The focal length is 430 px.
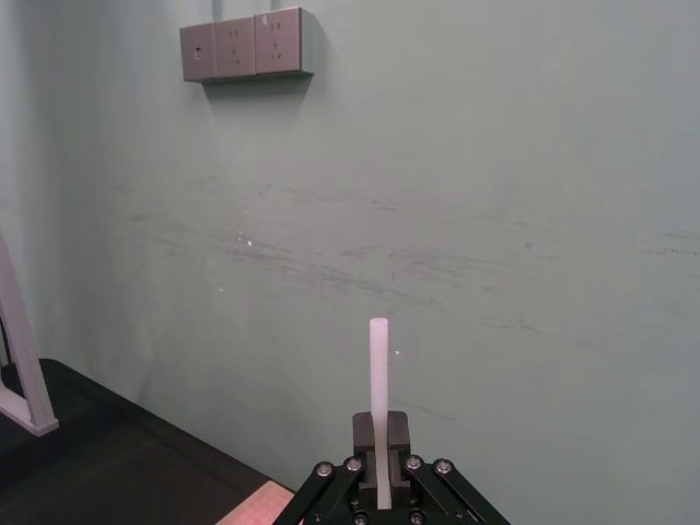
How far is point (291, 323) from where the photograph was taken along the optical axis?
0.819 metres

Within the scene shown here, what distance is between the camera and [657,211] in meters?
0.488

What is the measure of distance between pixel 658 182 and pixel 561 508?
1.545 feet

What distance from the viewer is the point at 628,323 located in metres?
0.527

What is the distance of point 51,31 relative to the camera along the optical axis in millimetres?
1015

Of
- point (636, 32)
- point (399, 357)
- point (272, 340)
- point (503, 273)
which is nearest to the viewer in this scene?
point (636, 32)

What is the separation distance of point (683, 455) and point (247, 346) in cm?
73.2

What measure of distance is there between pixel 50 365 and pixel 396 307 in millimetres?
600

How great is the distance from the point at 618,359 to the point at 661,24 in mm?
384

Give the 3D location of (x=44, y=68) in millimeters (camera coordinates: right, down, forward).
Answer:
(-774, -502, 1065)

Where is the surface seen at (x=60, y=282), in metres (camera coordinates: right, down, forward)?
(-0.874, 0.040, 1.271)

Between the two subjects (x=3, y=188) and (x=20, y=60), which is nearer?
(x=20, y=60)

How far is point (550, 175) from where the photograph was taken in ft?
1.760

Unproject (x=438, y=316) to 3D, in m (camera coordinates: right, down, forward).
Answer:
(0.128, 0.072, 0.659)

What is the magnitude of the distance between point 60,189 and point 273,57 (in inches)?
32.91

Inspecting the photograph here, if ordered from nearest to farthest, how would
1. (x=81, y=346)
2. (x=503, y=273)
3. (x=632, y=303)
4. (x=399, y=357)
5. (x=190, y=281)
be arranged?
(x=632, y=303) < (x=503, y=273) < (x=399, y=357) < (x=190, y=281) < (x=81, y=346)

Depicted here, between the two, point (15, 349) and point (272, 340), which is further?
point (272, 340)

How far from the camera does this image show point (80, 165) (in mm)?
1076

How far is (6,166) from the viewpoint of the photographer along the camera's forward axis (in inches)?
50.58

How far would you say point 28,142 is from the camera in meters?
1.184

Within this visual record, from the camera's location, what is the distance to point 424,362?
27.10 inches

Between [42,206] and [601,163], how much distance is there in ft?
4.564
